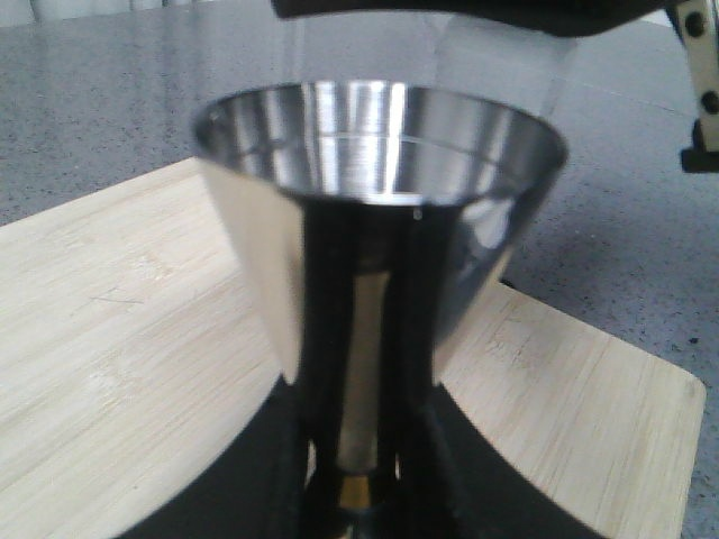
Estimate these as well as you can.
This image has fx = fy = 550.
ok so the surface at (692,418) and the surface at (279,268), which one is further away from the camera in this shot
Return JSON.
Answer:
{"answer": "surface at (692,418)"}
ok so the surface at (279,498) and the surface at (12,267), which one is further away from the camera in this shot
Return JSON.
Answer:
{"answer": "surface at (12,267)"}
ok so the surface at (96,290) and the surface at (47,413), which one is further away from the camera in this shot
Return JSON.
Answer:
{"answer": "surface at (96,290)"}
Between the surface at (609,447) and the surface at (12,267), what's the distance, in cm? Return JSON.
Answer:
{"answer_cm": 23.9}
Along the viewing direction, how far away is the surface at (609,447), in cm? Return JSON.
Answer:
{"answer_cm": 19.9}
Between the surface at (279,268) and the surface at (279,498), how far is it, in cm? Return JSON.
Answer:
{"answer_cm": 3.0}
What distance is there between the surface at (96,290) and the surface at (692,418), in cm? Return JSON.
Answer:
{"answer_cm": 24.0}
